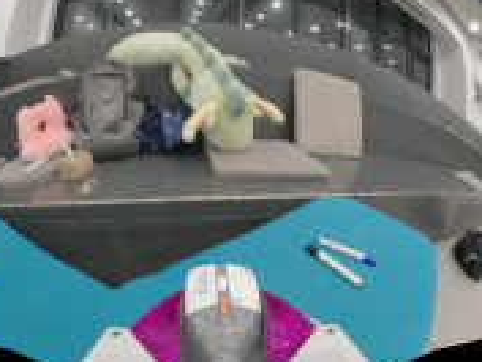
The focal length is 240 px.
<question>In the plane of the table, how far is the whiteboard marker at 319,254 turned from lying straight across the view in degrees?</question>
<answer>52</answer>
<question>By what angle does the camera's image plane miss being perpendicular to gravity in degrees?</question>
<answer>68</answer>
